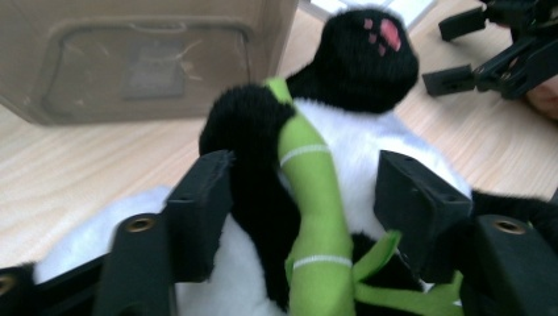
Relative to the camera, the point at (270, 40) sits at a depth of 18.6 cm.
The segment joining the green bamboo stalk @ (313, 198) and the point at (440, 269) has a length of 3.8 cm.
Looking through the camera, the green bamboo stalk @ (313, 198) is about 8.9 cm away.
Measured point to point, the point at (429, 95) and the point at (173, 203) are 28.3 cm apart.
